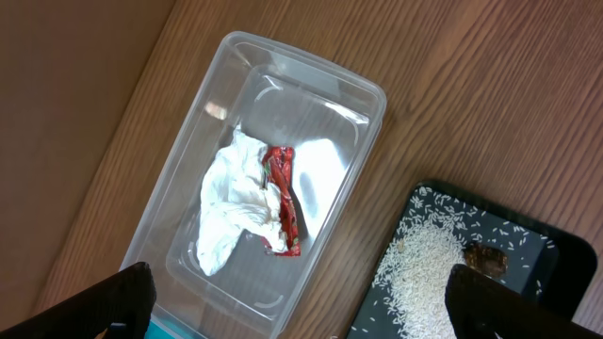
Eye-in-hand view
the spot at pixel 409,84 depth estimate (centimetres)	37.8
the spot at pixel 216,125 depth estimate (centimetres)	40.2
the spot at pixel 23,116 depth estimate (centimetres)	34.6
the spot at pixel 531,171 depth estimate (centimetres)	34.4
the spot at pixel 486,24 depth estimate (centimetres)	36.2
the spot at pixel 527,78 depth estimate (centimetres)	35.0
